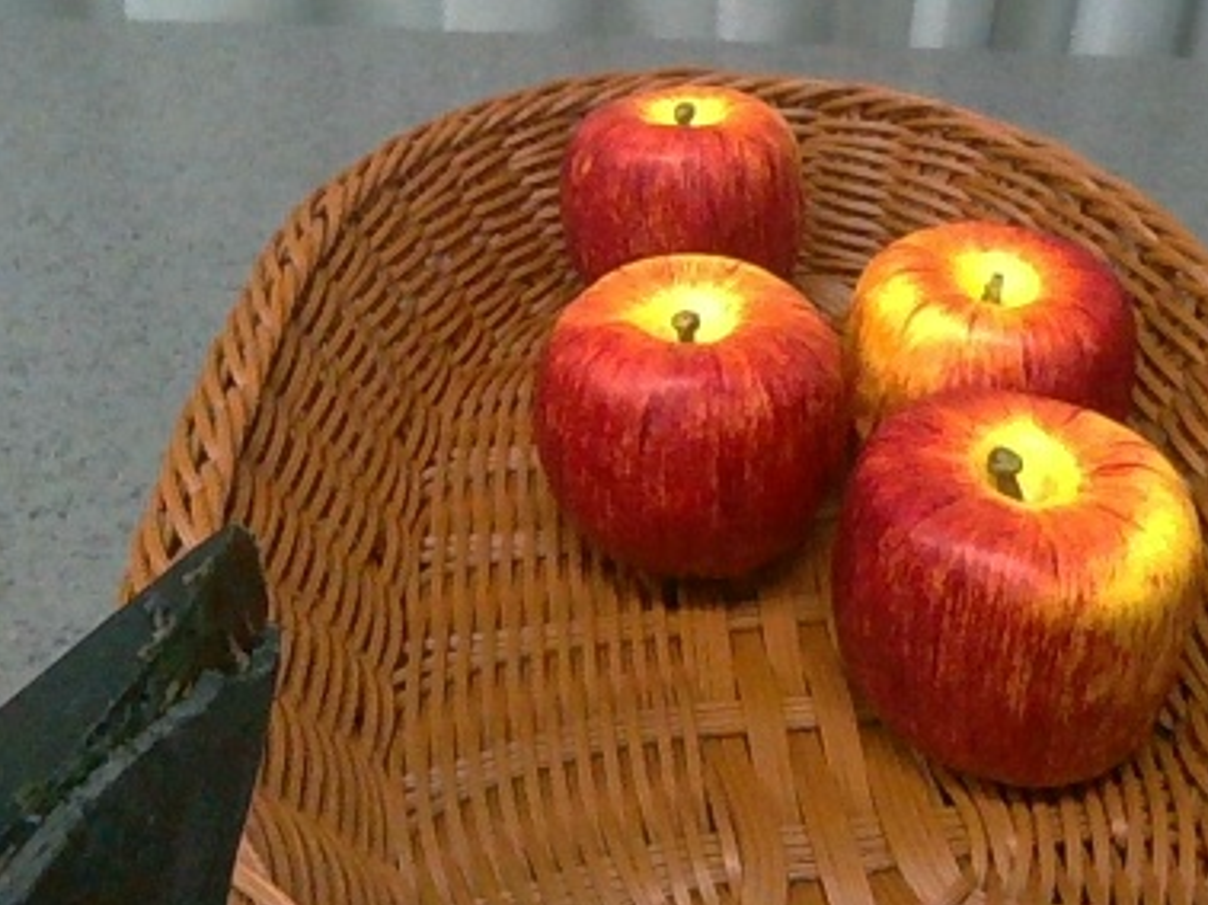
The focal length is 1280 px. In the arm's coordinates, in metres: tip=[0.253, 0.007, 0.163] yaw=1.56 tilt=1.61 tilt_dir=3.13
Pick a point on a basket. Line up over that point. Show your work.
Basket: at (567, 788)
Where the gripper would land: below the picture
Offset right in the picture ≈ -0.022 m
Offset up in the picture ≈ 0.089 m
Picture right, in the arm's axes = (cos(yaw), sin(yaw)) = (cos(1.56), sin(1.56)) = (0.011, 1.000)
Picture up, in the arm's axes = (-sin(yaw), cos(yaw)) = (-1.000, 0.011)
Move = offset right * picture right + offset up * picture up = -0.022 * (0.011, 1.000) + 0.089 * (-1.000, 0.011) = (-0.089, -0.021) m
Goal = tip + move = (0.253, 0.007) + (-0.089, -0.021) = (0.164, -0.014) m
Length of the move = sqrt((-0.089)^2 + (-0.021)^2) = 0.091 m
Lined up before the move (within 0.02 m)? 0.091 >= 0.02, so no
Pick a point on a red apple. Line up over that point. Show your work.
Red apple: at (679, 171)
Where the gripper would land: below the picture
Offset right in the picture ≈ -0.002 m
Offset up in the picture ≈ 0.232 m
Picture right, in the arm's axes = (cos(yaw), sin(yaw)) = (cos(1.56), sin(1.56)) = (0.011, 1.000)
Picture up, in the arm's axes = (-sin(yaw), cos(yaw)) = (-1.000, 0.011)
Move = offset right * picture right + offset up * picture up = -0.002 * (0.011, 1.000) + 0.232 * (-1.000, 0.011) = (-0.232, 0.001) m
Goal = tip + move = (0.253, 0.007) + (-0.232, 0.001) = (0.021, 0.008) m
Length of the move = sqrt((-0.232)^2 + 0.001^2) = 0.232 m
Lined up before the move (within 0.02 m)? 0.232 >= 0.02, so no
